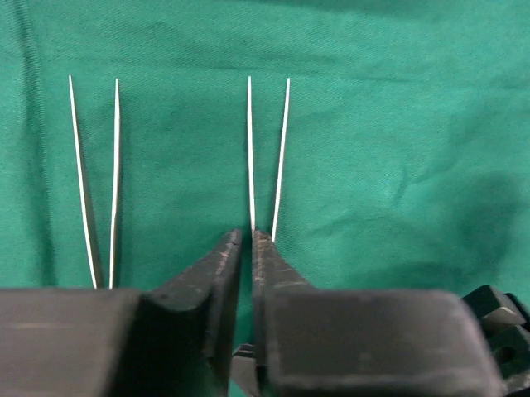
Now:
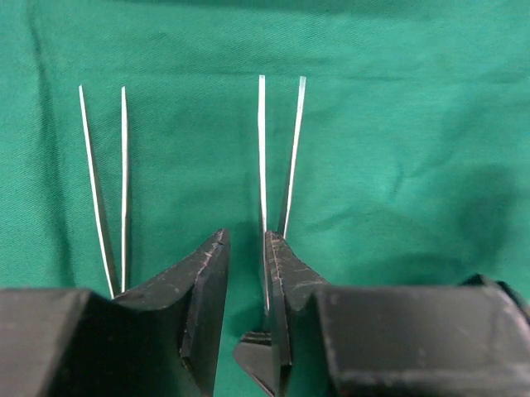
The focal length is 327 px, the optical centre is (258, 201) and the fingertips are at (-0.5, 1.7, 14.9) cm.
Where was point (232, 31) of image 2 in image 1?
[234, 23]
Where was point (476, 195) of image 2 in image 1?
[480, 203]
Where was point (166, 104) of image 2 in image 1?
[162, 99]
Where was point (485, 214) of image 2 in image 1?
[489, 223]
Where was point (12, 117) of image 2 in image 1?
out of view
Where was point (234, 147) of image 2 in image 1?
[233, 147]
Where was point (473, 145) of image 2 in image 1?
[479, 151]
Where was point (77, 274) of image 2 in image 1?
[60, 279]
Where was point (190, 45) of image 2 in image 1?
[190, 37]
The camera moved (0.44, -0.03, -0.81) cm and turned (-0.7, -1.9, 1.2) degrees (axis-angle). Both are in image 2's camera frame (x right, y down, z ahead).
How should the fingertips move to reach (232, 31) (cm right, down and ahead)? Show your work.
Match in image 1: (234, 23)
Lens distortion: small
Corrected for the turn = (234, 23) rotated by (0.7, 1.9, -1.2) degrees = (241, 19)
Disparity in y = 19 - 31 = -12 px
Pixels from centre = 19 - 201 = -182 px
Depth = (focal length · move down - pixels from centre · move ahead) / disparity = (327 · (-0.03) - (-182) · (-0.81)) / (-12) = (-9.81 - 147.42) / (-12) = -157.23 / (-12) = 13.1 cm
Right of the camera = (x - centre x) · depth / focal length = (232 - 258) · 13.1 / 327 = -1.0 cm
Down from the camera = (y - centre y) · depth / focal length = (31 - 201) · 13.1 / 327 = -6.8 cm
From the fingertips = (right, down, depth) - fingertips = (-1.0, -6.8, 13.1) - (-0.5, 1.7, 14.9) = (-0.5, -8.5, -1.8) cm
Between the fingers? no
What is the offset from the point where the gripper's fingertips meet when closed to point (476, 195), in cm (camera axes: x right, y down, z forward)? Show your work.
Match in image 1: (480, 203)
Lens distortion: small
Corrected for the turn = (480, 203) rotated by (0.7, 1.9, -1.2) degrees = (496, 194)
Disparity in x = 496 - 476 = 20 px
Pixels from centre = 496 - 258 = 238 px
Depth = (focal length · move right - pixels from centre · move ahead) / disparity = (327 · 0.44 - 238 · (-0.81)) / 20 = (143.88 - (-192.78)) / 20 = 336.66 / 20 = 16.8 cm
Right of the camera = (x - centre x) · depth / focal length = (476 - 258) · 16.8 / 327 = 11.2 cm
Down from the camera = (y - centre y) · depth / focal length = (195 - 201) · 16.8 / 327 = -0.3 cm
From the fingertips = (right, down, depth) - fingertips = (11.2, -0.3, 16.8) - (-0.5, 1.7, 14.9) = (11.7, -2.0, 1.9) cm
Between the fingers? no
